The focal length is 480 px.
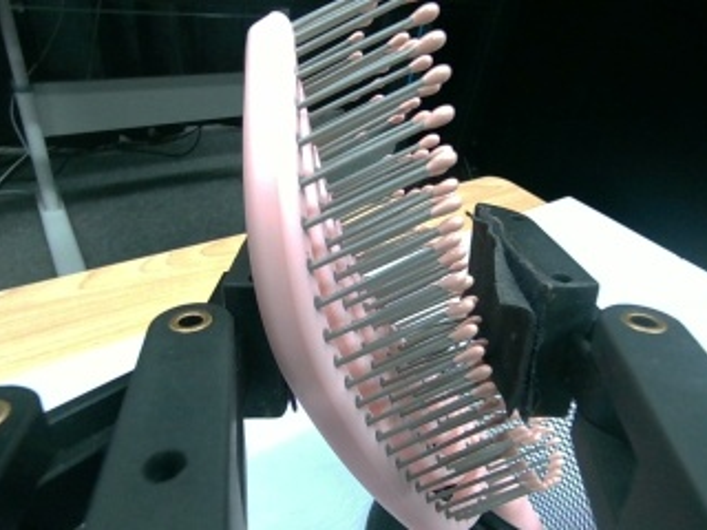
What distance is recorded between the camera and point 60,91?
1.315 metres

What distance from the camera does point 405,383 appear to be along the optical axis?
88 millimetres

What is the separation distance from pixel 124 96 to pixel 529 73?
114.4 cm

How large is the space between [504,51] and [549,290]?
1.350 meters

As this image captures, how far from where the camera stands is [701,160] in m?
0.898

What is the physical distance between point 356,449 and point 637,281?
413 mm

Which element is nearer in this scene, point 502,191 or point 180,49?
point 502,191

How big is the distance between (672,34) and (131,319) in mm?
1076

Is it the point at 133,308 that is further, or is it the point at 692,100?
the point at 692,100

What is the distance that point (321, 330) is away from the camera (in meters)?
0.078

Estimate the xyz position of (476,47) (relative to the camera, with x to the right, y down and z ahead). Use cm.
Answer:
(32.0, -56.7, 124.2)

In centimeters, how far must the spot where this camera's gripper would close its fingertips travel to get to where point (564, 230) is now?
40.8

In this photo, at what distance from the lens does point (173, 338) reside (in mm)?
73

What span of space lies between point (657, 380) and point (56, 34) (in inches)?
64.75

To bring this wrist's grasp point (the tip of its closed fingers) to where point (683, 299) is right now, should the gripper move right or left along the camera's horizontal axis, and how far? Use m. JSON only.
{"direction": "right", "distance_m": 0.269}

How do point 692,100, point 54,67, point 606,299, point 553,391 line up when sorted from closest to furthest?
1. point 553,391
2. point 606,299
3. point 692,100
4. point 54,67

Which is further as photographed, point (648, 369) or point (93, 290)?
point (93, 290)

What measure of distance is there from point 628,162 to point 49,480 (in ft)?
3.880

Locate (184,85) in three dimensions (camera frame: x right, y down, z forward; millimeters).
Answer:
(-531, -566, 1508)

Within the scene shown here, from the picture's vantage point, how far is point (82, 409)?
0.229 ft

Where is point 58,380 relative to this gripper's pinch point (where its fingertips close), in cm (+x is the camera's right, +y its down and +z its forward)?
(-16.6, 5.9, 14.0)

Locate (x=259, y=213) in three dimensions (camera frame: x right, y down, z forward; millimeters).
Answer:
(-14, -8, 74)

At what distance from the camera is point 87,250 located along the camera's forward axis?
1349 mm

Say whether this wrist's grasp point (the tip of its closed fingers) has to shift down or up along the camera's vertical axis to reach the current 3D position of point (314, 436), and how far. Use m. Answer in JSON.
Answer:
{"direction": "down", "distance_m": 0.087}

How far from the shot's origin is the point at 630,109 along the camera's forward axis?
1.000m

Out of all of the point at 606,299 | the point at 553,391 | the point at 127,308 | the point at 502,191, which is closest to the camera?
the point at 553,391

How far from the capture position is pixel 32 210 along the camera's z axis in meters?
1.478
